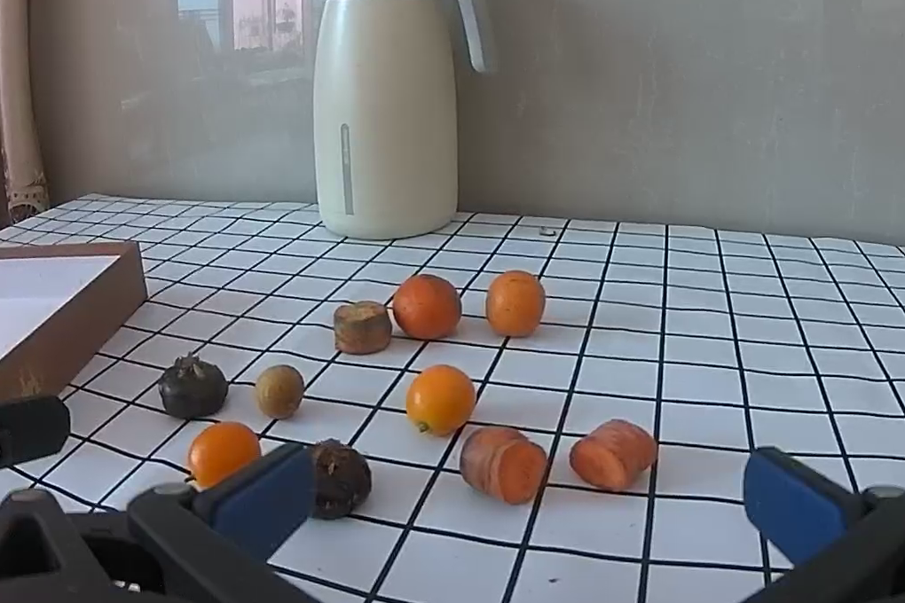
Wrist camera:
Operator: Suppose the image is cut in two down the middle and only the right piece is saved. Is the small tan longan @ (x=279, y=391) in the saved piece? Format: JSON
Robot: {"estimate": "no"}
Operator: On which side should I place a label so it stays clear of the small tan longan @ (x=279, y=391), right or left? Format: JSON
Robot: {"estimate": "right"}
